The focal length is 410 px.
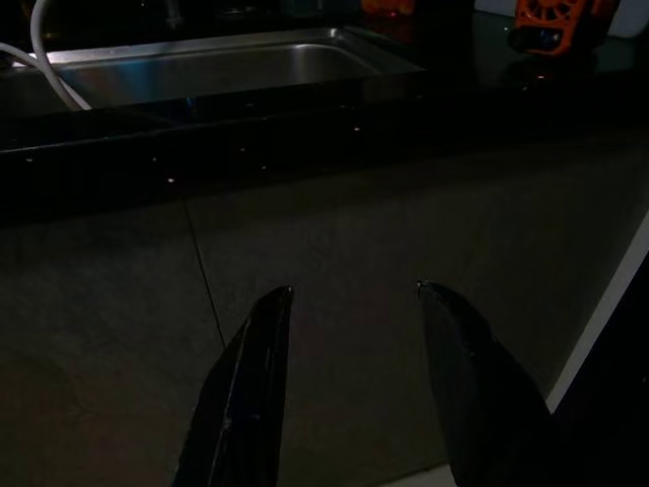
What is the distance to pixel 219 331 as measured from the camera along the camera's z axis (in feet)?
1.436

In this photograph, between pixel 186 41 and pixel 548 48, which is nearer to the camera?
pixel 548 48

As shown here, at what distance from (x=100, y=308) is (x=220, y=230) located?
0.443ft

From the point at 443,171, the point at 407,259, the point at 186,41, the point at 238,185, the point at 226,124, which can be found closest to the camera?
the point at 226,124

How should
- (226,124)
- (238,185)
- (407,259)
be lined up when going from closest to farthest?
(226,124) → (238,185) → (407,259)

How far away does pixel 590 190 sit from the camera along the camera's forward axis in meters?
0.461

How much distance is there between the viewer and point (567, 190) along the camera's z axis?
1.481 feet

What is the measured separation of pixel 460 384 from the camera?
3.20 inches

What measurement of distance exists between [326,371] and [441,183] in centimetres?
27.8

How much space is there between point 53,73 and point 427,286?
0.547 m

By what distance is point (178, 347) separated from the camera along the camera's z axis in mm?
434

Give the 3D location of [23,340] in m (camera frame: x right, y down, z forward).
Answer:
(-0.273, 0.096, 0.377)

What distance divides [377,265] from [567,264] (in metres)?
0.270

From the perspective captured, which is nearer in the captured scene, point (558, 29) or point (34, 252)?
point (34, 252)

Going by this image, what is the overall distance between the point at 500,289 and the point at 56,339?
1.622 ft

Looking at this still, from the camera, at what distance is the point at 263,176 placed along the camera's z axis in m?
0.325

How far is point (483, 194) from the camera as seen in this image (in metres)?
0.423

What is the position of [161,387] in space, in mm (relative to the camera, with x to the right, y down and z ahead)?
(-180, 169, 460)

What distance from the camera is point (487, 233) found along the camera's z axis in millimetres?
458

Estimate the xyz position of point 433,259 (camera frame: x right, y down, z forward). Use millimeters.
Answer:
(123, 26, 460)

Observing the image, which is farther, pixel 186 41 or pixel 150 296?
pixel 186 41

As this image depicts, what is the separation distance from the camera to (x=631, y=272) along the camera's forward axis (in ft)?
1.778

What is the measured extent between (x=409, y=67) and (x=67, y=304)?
0.416 meters
